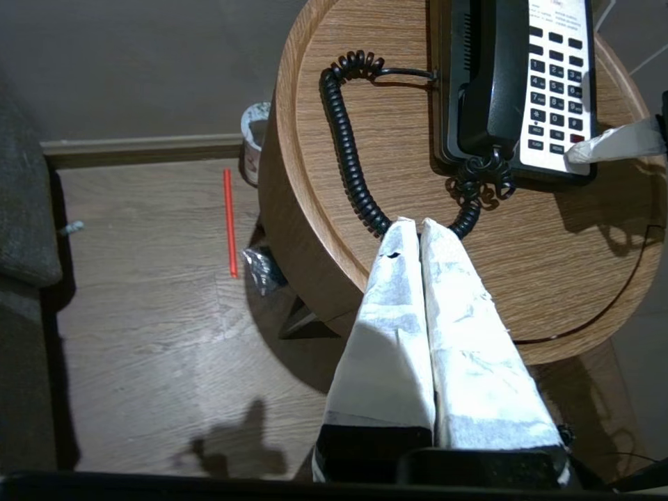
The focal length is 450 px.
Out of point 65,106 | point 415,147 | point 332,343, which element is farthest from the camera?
point 332,343

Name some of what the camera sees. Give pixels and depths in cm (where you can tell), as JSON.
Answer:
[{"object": "red stick", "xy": [229, 223], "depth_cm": 94.6}, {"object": "cord", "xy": [347, 152]}]

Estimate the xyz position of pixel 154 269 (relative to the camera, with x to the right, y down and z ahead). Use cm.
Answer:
(-33.8, 3.7, 88.9)

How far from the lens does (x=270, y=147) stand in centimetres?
37.3

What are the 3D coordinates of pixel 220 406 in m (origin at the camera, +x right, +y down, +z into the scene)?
(-0.207, 0.288, 0.850)

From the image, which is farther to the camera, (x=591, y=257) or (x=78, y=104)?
(x=78, y=104)

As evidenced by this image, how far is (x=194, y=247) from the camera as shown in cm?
91.7

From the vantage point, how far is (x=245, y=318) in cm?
90.1

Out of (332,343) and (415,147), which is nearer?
(415,147)

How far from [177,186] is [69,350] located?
0.357m

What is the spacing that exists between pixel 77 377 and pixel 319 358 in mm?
424

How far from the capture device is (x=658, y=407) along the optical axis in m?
0.951

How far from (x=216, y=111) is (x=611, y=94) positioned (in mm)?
647

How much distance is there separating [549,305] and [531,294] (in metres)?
0.020

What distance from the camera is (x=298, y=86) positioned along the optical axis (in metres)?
0.377

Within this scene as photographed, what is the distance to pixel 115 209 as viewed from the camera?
2.959ft

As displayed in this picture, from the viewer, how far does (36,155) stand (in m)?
0.710

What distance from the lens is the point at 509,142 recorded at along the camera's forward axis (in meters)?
0.341
